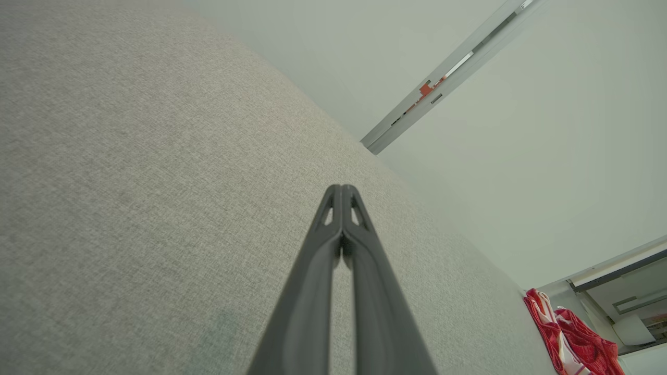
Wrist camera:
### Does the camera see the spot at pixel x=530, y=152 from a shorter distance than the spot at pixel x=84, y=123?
nope

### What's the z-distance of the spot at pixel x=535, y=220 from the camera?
approximately 857 mm

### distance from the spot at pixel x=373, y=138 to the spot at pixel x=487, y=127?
approximately 321 mm

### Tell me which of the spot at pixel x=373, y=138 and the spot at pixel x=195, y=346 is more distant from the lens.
the spot at pixel x=373, y=138

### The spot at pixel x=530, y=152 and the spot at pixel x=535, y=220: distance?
approximately 282 mm

